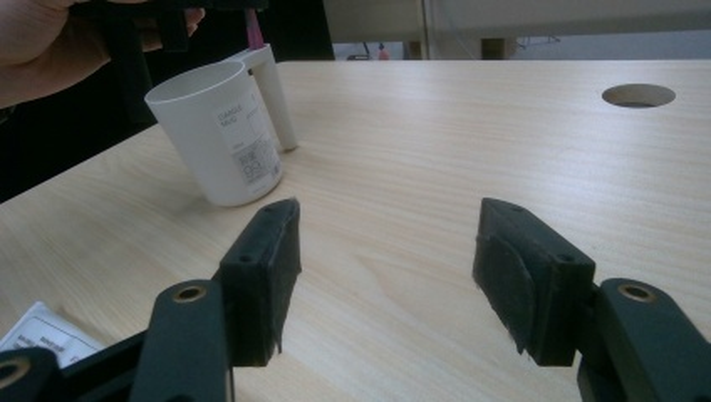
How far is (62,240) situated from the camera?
31.5 cm

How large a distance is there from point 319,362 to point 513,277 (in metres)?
0.121

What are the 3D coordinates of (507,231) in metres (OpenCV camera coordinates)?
(0.036, 0.007, 0.086)

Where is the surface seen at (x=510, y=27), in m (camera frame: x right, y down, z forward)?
(0.610, -0.680, 1.420)

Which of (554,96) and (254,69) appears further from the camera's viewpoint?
(554,96)

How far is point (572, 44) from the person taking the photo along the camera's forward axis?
1951mm

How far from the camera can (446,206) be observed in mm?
242

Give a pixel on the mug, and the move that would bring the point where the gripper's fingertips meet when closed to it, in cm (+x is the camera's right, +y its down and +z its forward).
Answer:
[220,139], offset (-10.4, -5.0, 14.6)

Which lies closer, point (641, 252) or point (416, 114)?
point (641, 252)

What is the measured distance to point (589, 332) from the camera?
0.068 metres

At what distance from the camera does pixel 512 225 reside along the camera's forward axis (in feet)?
0.276

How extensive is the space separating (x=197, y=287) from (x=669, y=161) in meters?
0.284

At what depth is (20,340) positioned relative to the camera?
20.3cm

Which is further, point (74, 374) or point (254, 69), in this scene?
point (254, 69)

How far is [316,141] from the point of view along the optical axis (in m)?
0.363

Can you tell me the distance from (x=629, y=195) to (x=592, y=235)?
0.144 ft

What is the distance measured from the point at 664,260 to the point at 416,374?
0.133 m

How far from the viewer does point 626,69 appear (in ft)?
1.125

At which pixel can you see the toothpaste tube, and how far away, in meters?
(42, 334), 0.203 meters
